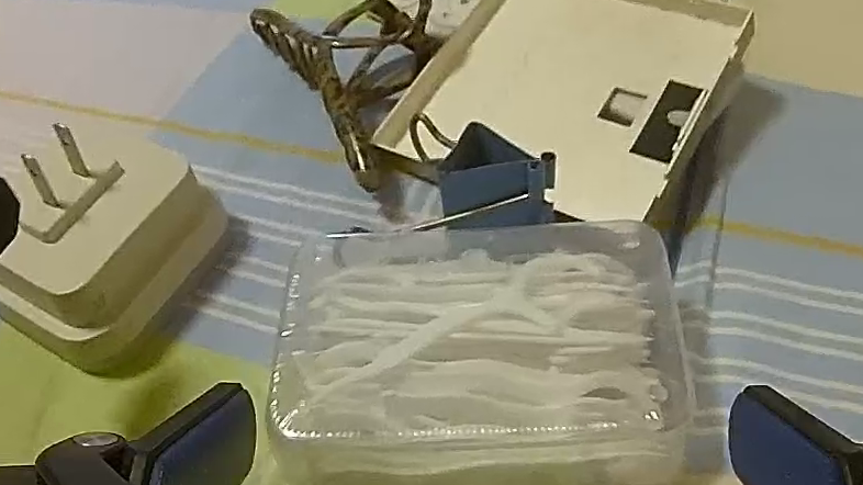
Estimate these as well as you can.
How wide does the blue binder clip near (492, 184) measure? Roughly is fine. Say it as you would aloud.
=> One inch.
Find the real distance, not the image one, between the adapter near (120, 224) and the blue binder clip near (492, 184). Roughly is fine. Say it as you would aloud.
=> Four inches.
